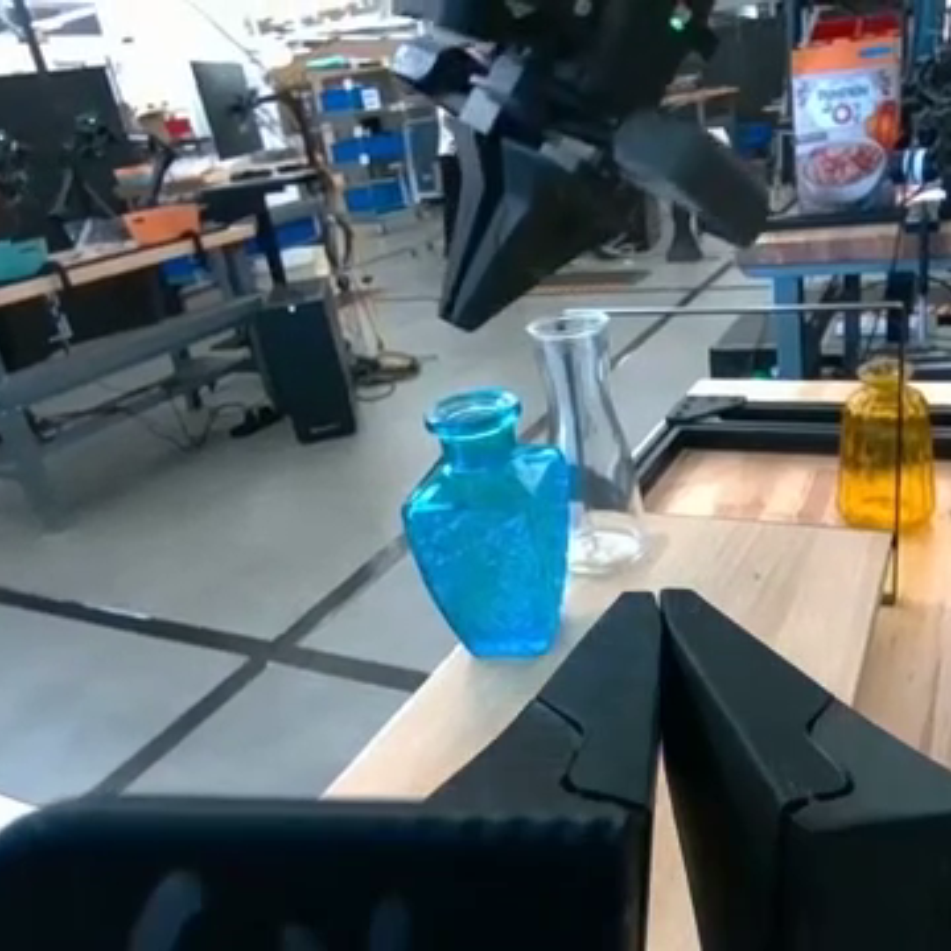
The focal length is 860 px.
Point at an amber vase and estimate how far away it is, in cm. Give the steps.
Position in the image: (883, 434)
Endpoints: (841, 445), (931, 445)
Apparent size = 931 − 841 = 90 px
True size ≈ 5.8 cm
Distance from the camera = focal length × true size ÷ apparent size = 860 × 5.8 ÷ 90 = 55.4 cm
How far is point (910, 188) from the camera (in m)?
1.583
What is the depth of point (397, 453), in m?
3.236
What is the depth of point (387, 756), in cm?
37.7
